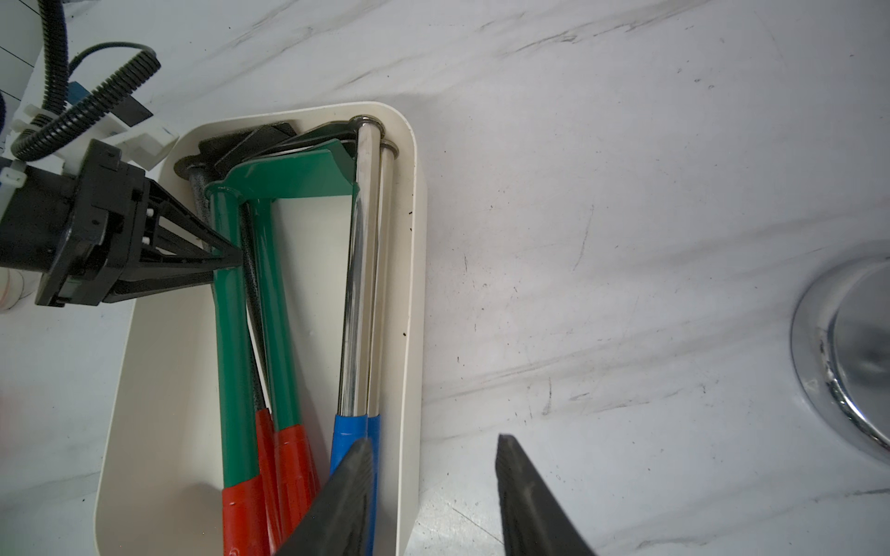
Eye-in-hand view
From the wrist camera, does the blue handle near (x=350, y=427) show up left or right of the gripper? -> Left
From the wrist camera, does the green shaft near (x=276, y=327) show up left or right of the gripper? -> Left
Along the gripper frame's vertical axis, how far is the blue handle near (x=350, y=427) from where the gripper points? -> 4.5 in down
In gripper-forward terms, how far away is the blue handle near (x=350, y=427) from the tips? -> Approx. 4.0 in
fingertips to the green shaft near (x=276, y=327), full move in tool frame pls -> 5.8 in left, 3.1 in down and 6.9 in forward
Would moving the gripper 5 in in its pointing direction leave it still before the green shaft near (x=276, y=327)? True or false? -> True
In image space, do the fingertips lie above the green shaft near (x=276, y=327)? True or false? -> False
